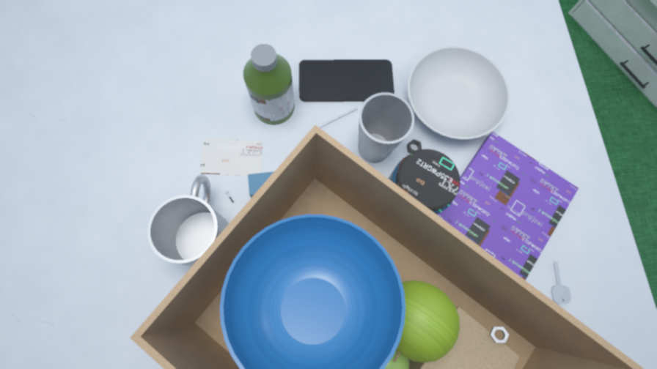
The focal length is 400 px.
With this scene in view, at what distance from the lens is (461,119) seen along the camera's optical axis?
597mm

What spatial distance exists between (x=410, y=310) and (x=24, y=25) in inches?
27.67

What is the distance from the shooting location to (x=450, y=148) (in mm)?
588

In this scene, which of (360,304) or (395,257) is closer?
(360,304)

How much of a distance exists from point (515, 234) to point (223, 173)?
1.353 feet

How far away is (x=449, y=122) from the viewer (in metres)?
0.595

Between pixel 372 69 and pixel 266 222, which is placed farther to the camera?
pixel 372 69

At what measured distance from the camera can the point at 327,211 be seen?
0.552 m

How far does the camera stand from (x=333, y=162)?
445 millimetres

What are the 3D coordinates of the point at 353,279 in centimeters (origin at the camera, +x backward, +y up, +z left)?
(-40.7, -9.8, -2.5)

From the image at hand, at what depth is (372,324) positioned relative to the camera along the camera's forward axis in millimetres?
380

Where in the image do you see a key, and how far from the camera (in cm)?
(559, 288), 53.6 cm

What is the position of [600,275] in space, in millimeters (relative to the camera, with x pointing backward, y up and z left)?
(-547, -126, -377)

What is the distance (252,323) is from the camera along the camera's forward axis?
0.376 m

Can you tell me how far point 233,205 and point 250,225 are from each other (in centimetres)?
13.9

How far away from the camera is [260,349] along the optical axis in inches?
14.32

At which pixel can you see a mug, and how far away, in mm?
(185, 225), 538 mm

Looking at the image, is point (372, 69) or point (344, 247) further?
point (372, 69)

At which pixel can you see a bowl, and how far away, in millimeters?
(458, 92), 609 millimeters

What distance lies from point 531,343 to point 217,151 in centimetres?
49.7
